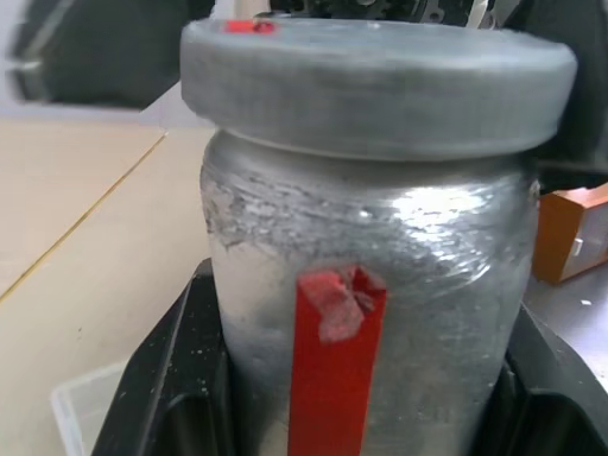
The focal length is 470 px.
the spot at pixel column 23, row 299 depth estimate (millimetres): 339
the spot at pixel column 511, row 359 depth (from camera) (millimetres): 64
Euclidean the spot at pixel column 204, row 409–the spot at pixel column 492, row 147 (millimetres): 47
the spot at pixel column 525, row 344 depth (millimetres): 66
